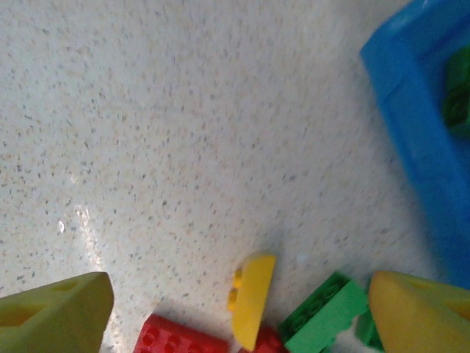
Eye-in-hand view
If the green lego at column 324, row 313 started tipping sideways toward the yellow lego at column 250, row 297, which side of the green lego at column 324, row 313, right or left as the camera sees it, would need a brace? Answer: Left.
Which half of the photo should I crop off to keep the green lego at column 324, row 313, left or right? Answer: Left.
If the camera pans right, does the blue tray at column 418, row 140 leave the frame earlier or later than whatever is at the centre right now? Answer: Later.
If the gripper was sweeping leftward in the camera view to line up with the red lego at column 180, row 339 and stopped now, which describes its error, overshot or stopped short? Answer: Stopped short.
